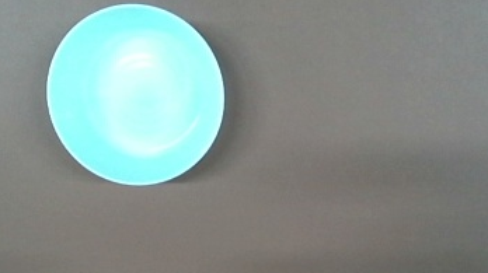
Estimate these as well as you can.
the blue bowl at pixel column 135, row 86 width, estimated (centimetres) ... 12.0
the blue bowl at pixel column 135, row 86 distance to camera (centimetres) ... 40.1
